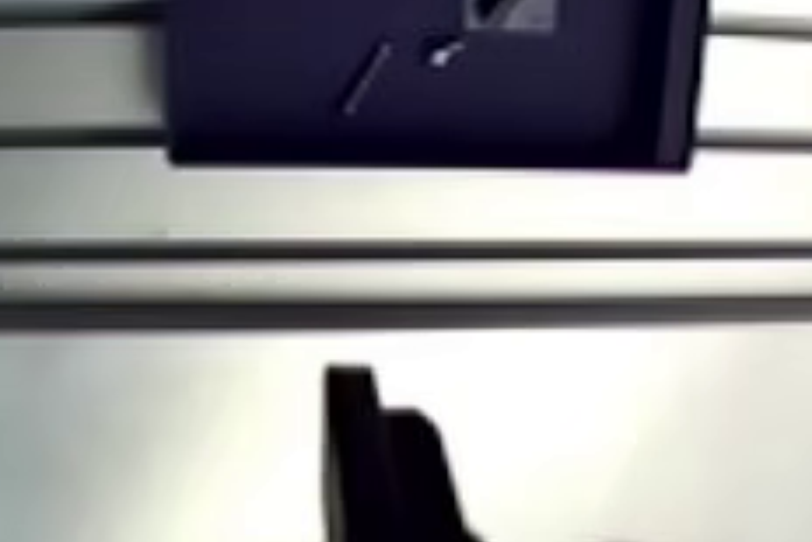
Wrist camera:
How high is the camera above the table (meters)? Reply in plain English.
The camera is 0.518 metres above the table.
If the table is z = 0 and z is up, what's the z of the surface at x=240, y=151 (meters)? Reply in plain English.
The surface at x=240, y=151 is 0.017 metres above the table.
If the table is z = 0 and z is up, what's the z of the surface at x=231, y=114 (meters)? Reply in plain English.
Relative to the table, the height of the surface at x=231, y=114 is 0.000 metres.
